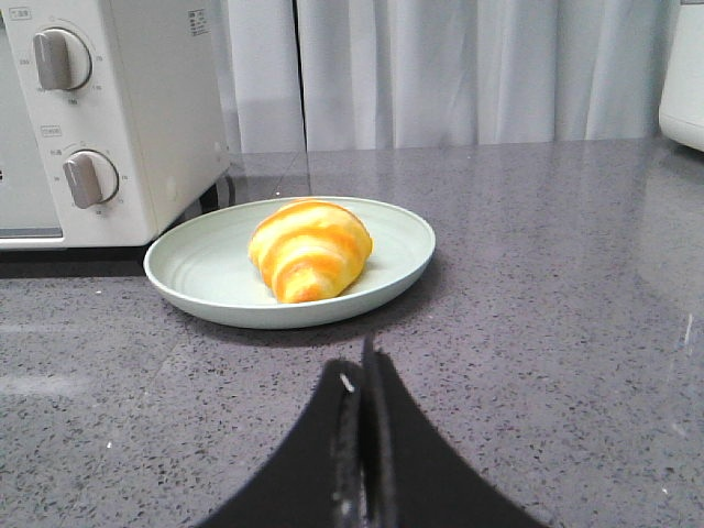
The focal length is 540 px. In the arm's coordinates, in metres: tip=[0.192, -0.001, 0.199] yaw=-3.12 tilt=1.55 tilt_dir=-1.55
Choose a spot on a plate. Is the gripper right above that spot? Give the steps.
Plate: at (199, 281)
Going straight down, the gripper lands: below the image
Gap right in the image: about -0.113 m
Gap up in the image: about 0.242 m
Image right, in the arm's axes = (cos(yaw), sin(yaw)) = (cos(-3.12), sin(-3.12)) = (-1.000, -0.022)
Image up, in the arm's axes = (-sin(yaw), cos(yaw)) = (0.022, -1.000)
Move = gap right * image right + gap up * image up = -0.113 * (-1.000, -0.022) + 0.242 * (0.022, -1.000) = (0.118, -0.240) m
New position = tip + move = (0.192, -0.001) + (0.118, -0.240) = (0.310, -0.241) m
Length of the move = sqrt(0.118^2 + (-0.240)^2) = 0.267 m
Lined up (within 0.02 m)? 0.267 >= 0.02, so no
